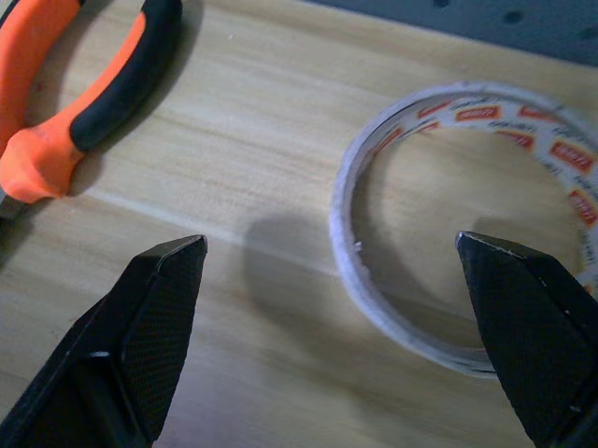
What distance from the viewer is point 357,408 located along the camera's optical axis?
0.353 feet

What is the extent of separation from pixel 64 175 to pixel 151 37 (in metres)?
0.057

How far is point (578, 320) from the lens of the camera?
2.43 inches

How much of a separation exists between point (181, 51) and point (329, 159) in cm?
7.1

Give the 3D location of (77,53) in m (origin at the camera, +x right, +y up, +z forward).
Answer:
(-0.084, 0.065, 0.143)

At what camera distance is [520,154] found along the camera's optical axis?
4.84 inches

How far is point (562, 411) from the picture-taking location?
64mm

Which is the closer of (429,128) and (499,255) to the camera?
(499,255)

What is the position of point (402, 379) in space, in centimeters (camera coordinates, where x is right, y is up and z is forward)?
(3.2, -4.7, 10.9)

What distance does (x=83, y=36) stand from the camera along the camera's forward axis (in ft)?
0.475

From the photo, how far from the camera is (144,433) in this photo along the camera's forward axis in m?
0.065

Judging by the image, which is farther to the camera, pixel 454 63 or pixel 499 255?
pixel 454 63

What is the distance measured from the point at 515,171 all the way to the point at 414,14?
2.67 inches

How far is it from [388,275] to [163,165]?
0.276ft

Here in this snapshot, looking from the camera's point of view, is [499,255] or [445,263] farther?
[445,263]

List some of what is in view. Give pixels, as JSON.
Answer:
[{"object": "thin whitish tape ring", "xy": [467, 225]}]

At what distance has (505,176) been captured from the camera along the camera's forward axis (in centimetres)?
12.2

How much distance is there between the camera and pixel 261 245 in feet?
0.396
